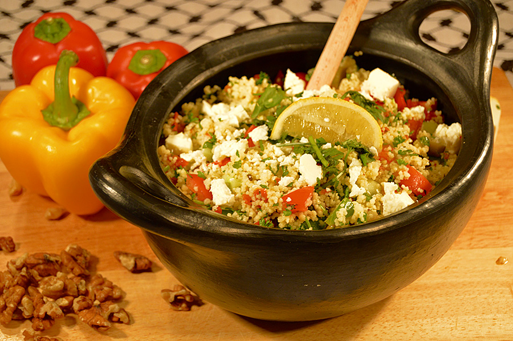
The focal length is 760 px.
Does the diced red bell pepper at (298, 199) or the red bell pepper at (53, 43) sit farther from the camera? the red bell pepper
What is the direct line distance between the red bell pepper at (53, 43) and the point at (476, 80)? about 37.0 centimetres
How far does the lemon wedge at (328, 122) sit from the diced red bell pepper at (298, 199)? about 6.3 centimetres
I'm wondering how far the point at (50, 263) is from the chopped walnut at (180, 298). about 9.2 centimetres
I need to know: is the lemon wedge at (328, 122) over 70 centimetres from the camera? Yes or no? no
